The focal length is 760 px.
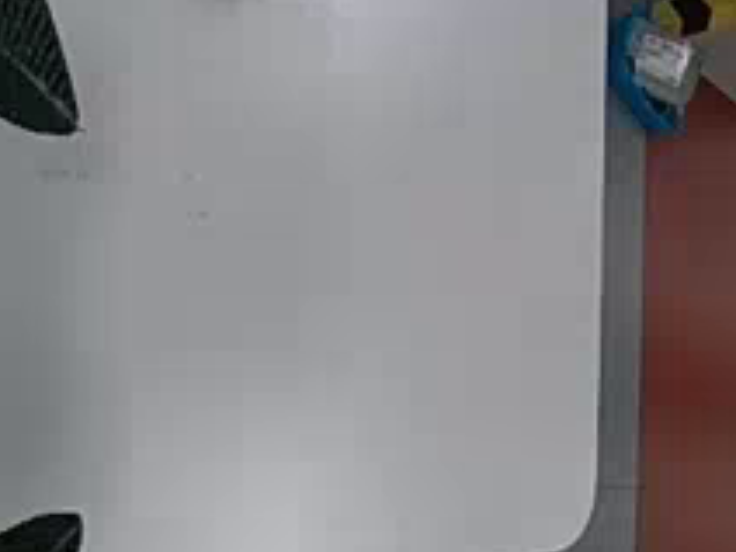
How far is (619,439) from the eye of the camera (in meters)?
1.99

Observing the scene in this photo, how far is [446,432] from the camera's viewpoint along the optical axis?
35.6cm

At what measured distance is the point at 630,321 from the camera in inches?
81.65

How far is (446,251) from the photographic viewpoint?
0.37 meters

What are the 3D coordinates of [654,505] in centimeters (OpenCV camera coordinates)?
(81.5, 65.2, 209.1)

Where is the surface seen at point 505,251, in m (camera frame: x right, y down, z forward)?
(0.072, -0.012, 0.398)

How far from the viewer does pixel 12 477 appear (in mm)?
228

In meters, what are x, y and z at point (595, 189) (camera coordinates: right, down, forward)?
(0.139, -0.053, 0.462)

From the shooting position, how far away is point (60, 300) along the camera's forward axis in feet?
0.80

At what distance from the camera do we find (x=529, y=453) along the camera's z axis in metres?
0.40

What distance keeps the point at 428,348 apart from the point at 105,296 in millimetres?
156

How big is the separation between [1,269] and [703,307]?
246.4cm

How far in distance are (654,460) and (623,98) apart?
3.344ft

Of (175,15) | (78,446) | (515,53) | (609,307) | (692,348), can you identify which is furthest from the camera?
(692,348)

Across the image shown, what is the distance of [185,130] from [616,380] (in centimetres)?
190.4

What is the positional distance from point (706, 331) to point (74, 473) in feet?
8.06

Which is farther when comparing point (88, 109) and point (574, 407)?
point (574, 407)

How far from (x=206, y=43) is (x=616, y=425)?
190.8 centimetres

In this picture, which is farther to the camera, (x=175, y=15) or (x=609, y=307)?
(x=609, y=307)

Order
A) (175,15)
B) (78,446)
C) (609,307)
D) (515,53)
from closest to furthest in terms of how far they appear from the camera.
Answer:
(78,446)
(175,15)
(515,53)
(609,307)

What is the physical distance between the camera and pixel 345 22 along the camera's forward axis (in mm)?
339

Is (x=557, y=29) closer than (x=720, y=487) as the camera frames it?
Yes

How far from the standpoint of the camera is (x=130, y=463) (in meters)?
0.25
